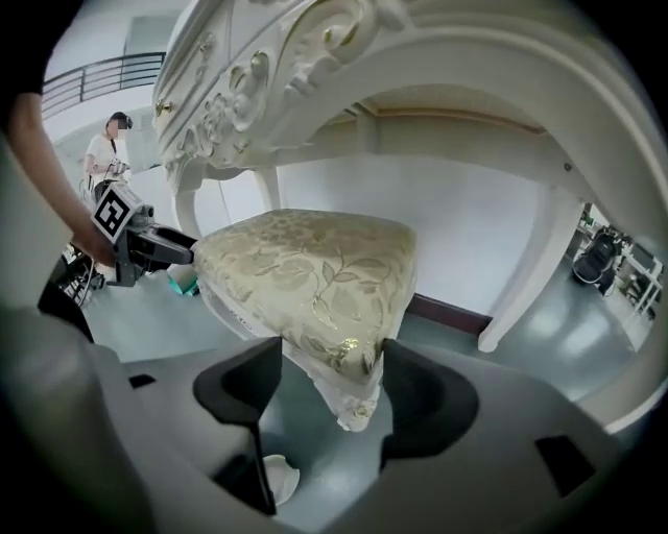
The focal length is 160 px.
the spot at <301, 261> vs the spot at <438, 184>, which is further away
spot at <438, 184>

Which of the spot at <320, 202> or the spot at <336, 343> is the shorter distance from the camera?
spot at <336, 343>

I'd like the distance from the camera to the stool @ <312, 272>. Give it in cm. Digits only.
11.3

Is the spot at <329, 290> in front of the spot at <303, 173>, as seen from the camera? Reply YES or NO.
YES

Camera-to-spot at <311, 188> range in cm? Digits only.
55.7

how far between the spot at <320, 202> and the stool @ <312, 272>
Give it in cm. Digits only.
52.0

